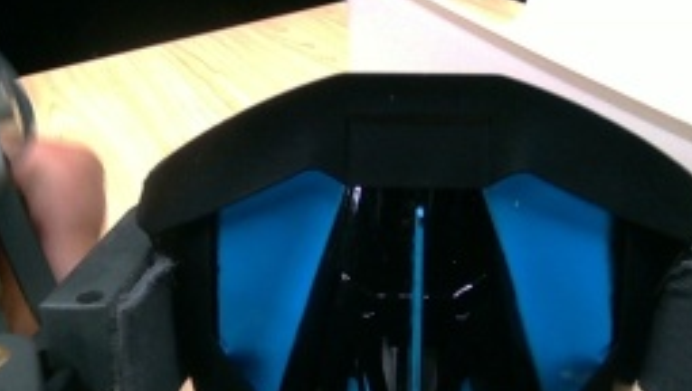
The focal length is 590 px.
Query: Estimate, in the real 3D scene, the distance from the surface at (115, 199) to the surface at (362, 389). (in cm)
Result: It's about 30.7 cm.
Query: Estimate, in the real 3D scene, the distance from the surface at (14, 191) to the surface at (668, 33). (in cm)
Result: It's about 31.1 cm.
Query: Estimate, in the real 3D scene, the distance from the surface at (202, 259) to the surface at (421, 147). (in cm)
Result: It's about 3.1 cm.
Query: What distance separates the surface at (115, 199) from the camera? (in cm)
Result: 35.2 cm.
Query: When you look at this photo, can you tell me which of the two, the surface at (180, 224) or the surface at (668, 33), is positioned farther away from the camera that took it?
Result: It would be the surface at (668, 33).
Query: From where this photo was taken, how far away is the surface at (202, 259)? (in cm)
Result: Looks like 7.6 cm.
